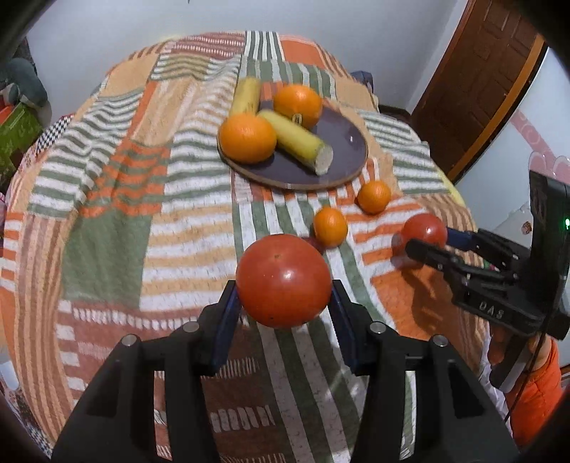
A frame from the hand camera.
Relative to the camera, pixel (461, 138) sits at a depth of 51.5 inches.
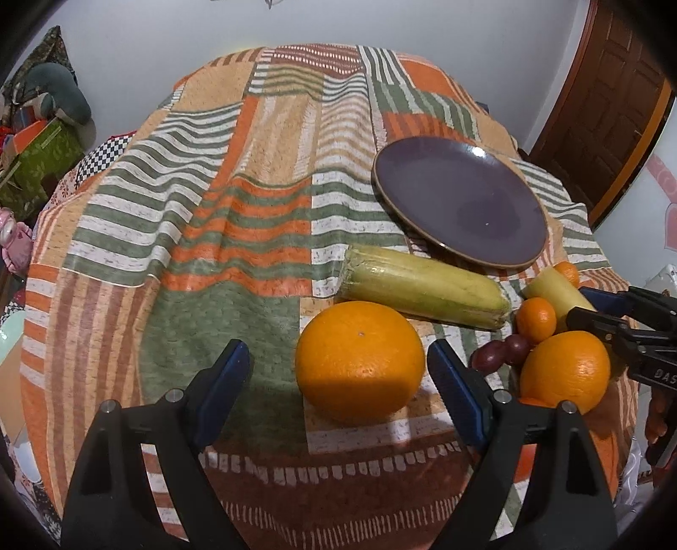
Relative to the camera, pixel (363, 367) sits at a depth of 4.0 inches.
